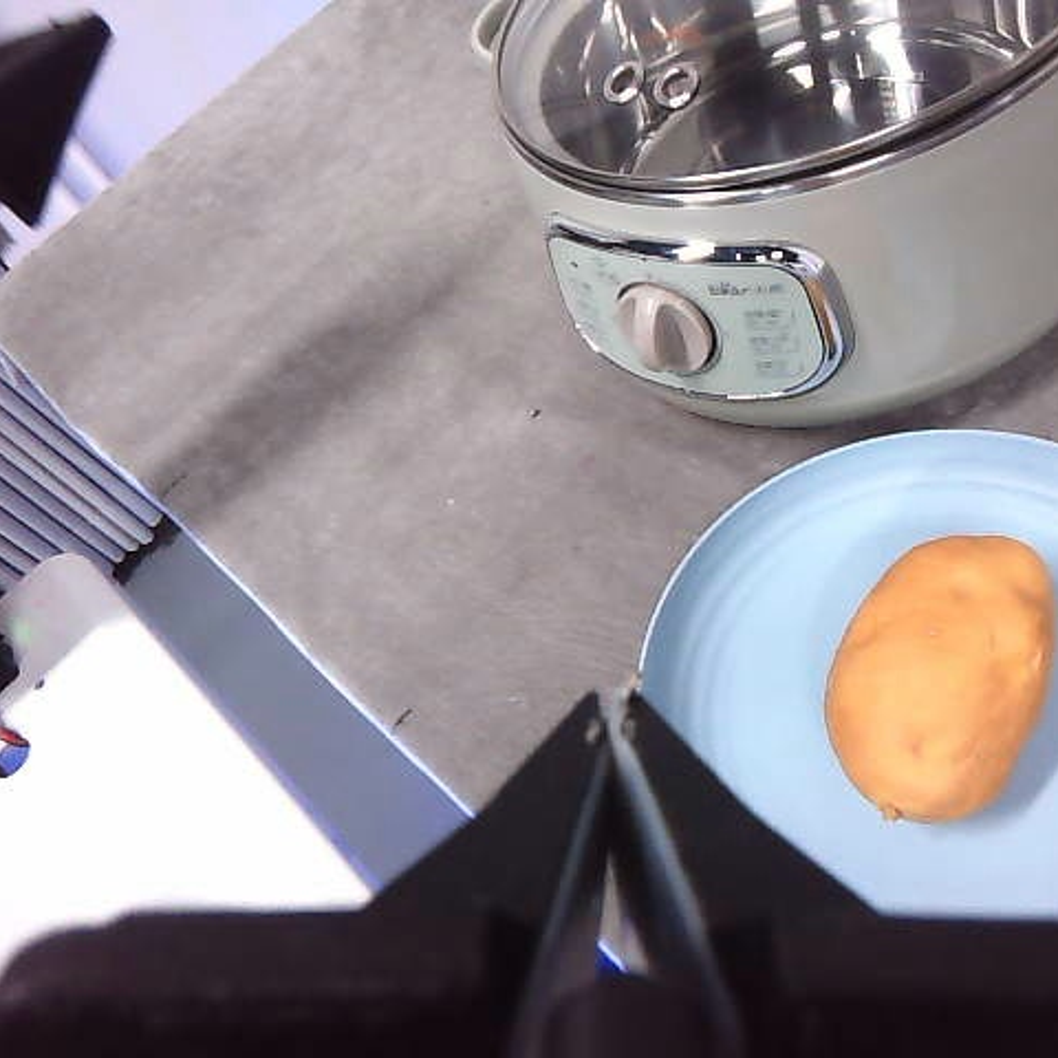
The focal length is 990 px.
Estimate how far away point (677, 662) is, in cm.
37.0
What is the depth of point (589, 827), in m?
0.103
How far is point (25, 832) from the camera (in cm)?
44.3
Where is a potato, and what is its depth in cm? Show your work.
Position in the image: (940, 673)
Endpoints: (894, 816), (987, 536)
Span in the image = sqrt((987 - 894)^2 + (816 - 536)^2) = 295 px
Physical span ≈ 9.1 cm
Depth = focal length * physical span / span in the image = 990 * 9.1 / 295 = 30.5 cm
